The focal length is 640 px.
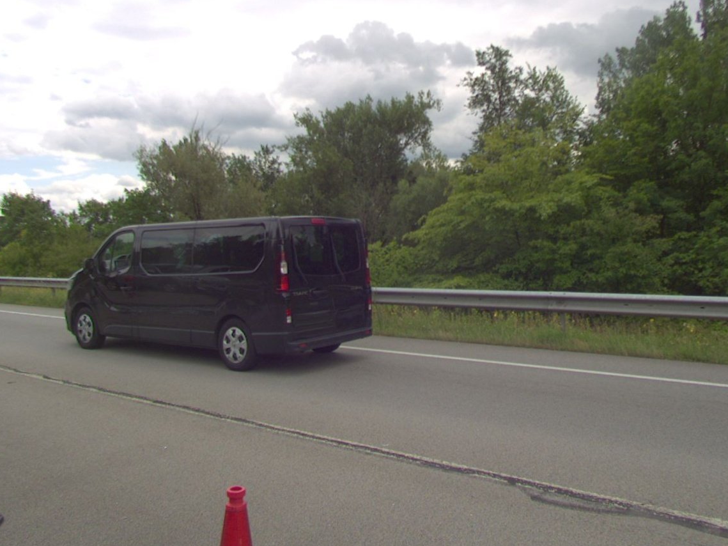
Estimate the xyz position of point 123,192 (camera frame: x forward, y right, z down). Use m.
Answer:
(42.25, -16.04, -5.23)

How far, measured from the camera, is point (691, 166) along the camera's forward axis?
15676mm

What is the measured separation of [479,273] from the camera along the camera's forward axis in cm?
1642

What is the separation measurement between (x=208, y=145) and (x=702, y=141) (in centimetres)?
3726

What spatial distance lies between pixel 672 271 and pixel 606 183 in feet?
12.7

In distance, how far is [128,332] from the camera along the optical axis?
944cm

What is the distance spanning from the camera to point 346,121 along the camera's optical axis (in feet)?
260

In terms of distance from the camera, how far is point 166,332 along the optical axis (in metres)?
8.66

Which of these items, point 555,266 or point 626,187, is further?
point 626,187

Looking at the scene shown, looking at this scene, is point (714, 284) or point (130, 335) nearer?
point (130, 335)

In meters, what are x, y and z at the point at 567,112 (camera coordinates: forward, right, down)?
(16.52, 5.31, -4.07)

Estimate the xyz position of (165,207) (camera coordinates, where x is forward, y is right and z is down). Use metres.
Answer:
(44.69, -13.91, -4.46)

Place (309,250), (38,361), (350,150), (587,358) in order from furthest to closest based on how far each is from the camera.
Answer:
(350,150) > (38,361) > (587,358) > (309,250)

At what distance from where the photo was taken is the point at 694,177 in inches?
589

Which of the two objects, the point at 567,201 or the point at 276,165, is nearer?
the point at 567,201

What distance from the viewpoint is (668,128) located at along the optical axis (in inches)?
650

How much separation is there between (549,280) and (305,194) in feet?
158

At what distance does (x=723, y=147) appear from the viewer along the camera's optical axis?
1440cm

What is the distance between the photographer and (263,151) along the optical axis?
7197 cm

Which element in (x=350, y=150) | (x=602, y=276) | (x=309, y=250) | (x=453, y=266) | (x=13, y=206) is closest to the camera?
(x=309, y=250)

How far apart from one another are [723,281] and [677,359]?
5.80m

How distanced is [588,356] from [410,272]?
276 cm

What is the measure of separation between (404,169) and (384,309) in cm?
6918
